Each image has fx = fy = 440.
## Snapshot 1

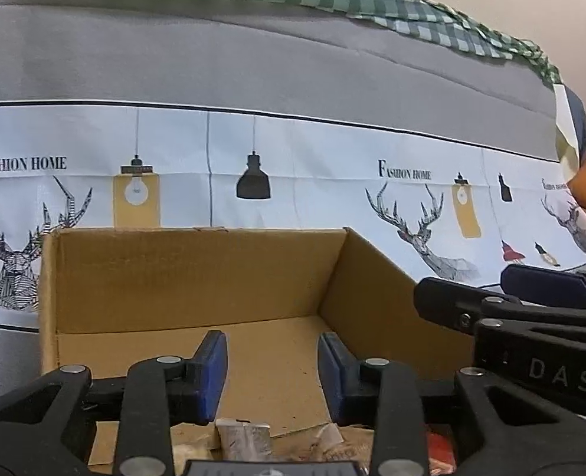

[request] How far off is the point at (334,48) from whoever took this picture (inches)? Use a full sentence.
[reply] The point at (334,48) sits 25.7 inches from the camera.
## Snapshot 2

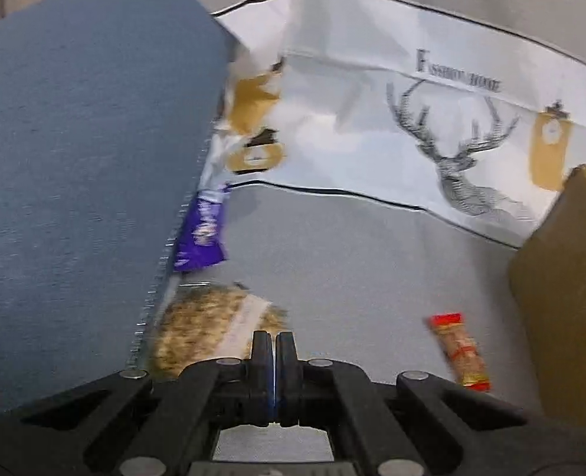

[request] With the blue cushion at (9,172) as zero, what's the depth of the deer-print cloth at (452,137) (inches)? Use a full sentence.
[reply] The camera's distance to the deer-print cloth at (452,137) is greater than its distance to the blue cushion at (9,172) by 15.0 inches.
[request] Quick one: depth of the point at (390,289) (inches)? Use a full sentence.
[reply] In camera coordinates, the point at (390,289) has a depth of 13.3 inches.
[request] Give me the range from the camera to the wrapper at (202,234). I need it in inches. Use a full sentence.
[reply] The wrapper at (202,234) is at a depth of 12.3 inches.
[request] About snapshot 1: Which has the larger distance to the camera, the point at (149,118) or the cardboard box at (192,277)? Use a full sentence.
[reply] Of the two, the point at (149,118) and the cardboard box at (192,277), the farther is the point at (149,118).
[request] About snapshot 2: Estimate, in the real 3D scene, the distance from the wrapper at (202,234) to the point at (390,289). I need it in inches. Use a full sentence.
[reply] The distance separating the wrapper at (202,234) and the point at (390,289) is roughly 5.9 inches.
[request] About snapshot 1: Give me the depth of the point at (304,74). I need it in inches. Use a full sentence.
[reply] The picture puts the point at (304,74) at a depth of 25.0 inches.
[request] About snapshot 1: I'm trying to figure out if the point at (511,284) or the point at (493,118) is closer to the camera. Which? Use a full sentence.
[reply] Between the point at (511,284) and the point at (493,118), the lens is nearest to the point at (511,284).
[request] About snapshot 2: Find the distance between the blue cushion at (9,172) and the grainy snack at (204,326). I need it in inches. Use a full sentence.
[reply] In the real scene, the blue cushion at (9,172) and the grainy snack at (204,326) are separated by 6.1 inches, point to point.
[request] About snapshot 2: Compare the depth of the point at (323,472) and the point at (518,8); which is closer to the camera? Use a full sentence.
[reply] Between the point at (323,472) and the point at (518,8), the lens is nearest to the point at (323,472).
